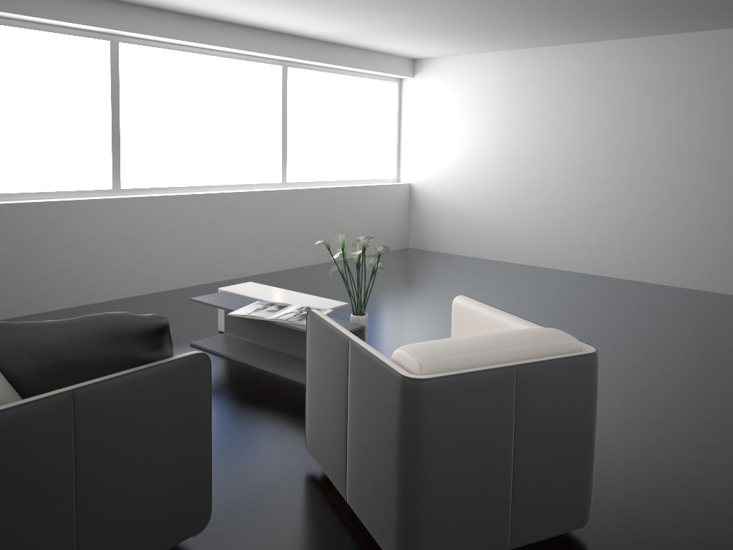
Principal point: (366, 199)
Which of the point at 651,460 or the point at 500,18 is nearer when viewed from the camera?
the point at 651,460

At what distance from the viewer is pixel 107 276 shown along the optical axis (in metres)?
5.31

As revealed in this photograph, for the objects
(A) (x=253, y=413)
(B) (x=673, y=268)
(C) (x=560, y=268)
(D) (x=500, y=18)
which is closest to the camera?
(A) (x=253, y=413)

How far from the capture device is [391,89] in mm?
8559

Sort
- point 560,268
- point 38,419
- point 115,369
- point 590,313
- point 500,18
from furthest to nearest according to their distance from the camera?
1. point 560,268
2. point 500,18
3. point 590,313
4. point 115,369
5. point 38,419

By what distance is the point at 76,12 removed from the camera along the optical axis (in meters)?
4.98

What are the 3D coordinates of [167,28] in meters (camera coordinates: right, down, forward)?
(-1.76, -1.51, 5.58)

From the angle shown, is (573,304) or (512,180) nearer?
(573,304)

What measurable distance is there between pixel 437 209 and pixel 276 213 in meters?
2.39

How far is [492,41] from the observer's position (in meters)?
6.80

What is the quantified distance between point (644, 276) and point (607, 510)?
182 inches

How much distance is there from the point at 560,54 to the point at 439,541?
6037mm

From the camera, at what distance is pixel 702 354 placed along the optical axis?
4.18 m

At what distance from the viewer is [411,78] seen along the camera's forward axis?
8336mm

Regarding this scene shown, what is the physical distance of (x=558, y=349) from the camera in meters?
2.10

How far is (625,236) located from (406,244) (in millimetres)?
2851

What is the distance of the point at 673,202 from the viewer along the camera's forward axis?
6.28m

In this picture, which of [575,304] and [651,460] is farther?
[575,304]

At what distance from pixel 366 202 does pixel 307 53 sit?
1.97 m

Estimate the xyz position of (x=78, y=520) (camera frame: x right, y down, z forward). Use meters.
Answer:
(-0.80, 0.89, 1.74)

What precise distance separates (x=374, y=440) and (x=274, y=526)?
0.54m

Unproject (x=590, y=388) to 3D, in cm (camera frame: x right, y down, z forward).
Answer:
(74, 63, 210)

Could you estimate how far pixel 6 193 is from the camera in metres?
4.89
